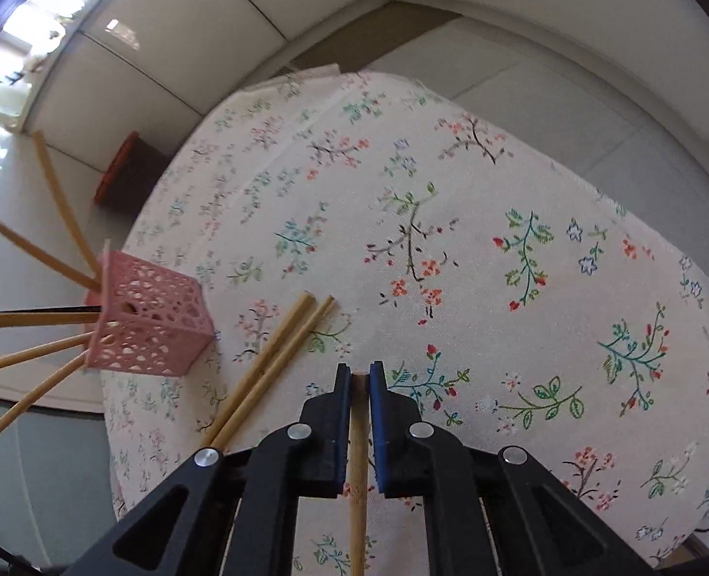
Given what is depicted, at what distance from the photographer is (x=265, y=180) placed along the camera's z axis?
0.816ft

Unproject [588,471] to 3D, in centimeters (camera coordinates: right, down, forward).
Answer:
(11.0, 8.5, 8.8)

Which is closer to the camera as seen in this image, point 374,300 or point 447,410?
point 447,410

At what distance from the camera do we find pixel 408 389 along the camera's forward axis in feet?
0.475

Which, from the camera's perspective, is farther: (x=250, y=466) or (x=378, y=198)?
(x=378, y=198)

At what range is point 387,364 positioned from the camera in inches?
6.03

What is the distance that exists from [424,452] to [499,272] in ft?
0.336

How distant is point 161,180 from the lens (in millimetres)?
360

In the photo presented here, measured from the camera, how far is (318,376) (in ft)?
0.558

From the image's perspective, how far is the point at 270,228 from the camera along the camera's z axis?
225mm

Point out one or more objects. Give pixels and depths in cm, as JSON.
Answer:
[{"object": "single wooden chopstick", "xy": [358, 465], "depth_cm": 11.5}]

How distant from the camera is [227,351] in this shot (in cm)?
21.3

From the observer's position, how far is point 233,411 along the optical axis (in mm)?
193

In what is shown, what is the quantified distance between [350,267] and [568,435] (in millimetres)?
153

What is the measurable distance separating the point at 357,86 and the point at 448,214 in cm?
17.3

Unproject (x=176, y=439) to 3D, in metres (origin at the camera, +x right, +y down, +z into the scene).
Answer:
(-0.171, 0.141, 0.222)

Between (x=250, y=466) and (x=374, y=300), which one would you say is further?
(x=374, y=300)

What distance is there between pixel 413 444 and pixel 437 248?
0.363 ft
